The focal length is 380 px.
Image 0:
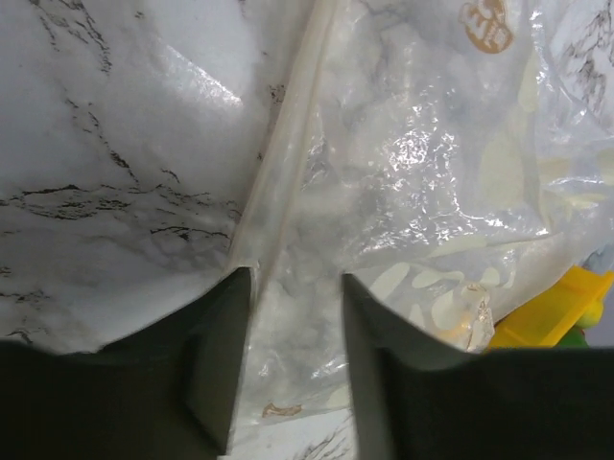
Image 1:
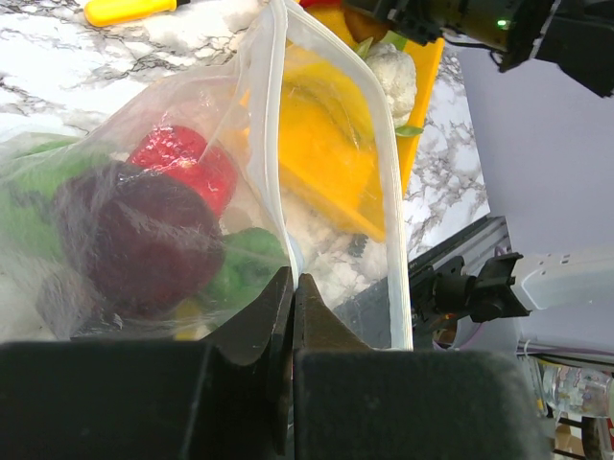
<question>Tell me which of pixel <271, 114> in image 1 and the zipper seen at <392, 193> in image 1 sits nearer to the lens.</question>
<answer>pixel <271, 114> in image 1</answer>
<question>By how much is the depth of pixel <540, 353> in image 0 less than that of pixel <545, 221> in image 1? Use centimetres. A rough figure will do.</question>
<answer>72 centimeters</answer>
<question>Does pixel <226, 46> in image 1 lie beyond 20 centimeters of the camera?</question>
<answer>yes</answer>
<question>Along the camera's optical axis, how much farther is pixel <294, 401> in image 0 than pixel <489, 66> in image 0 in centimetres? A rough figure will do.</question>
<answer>about 5 centimeters</answer>
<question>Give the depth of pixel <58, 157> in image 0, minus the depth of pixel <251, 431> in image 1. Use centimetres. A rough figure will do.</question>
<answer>4 centimeters</answer>
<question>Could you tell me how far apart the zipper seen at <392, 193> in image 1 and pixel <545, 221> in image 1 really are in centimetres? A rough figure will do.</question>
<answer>about 69 centimeters</answer>
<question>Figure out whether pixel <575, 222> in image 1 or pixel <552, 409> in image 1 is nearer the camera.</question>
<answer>pixel <575, 222> in image 1</answer>
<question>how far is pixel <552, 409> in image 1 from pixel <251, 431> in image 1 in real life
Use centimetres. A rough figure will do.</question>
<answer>about 123 centimeters</answer>
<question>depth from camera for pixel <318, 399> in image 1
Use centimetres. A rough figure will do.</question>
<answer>about 3 centimeters</answer>
